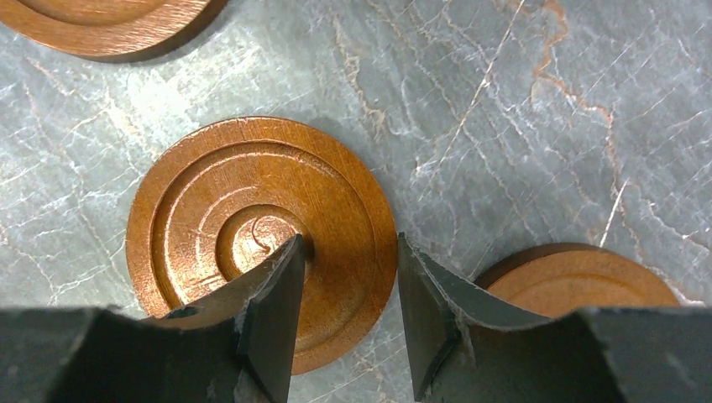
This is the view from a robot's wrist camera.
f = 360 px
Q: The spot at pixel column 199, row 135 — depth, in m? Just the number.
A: 0.141
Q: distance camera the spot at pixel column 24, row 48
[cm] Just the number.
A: 14.2
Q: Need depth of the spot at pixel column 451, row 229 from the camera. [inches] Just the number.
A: 6.2
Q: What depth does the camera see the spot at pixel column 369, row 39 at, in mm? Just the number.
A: 145
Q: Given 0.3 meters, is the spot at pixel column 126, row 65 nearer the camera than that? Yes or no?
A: yes
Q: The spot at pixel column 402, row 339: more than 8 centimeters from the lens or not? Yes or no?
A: yes
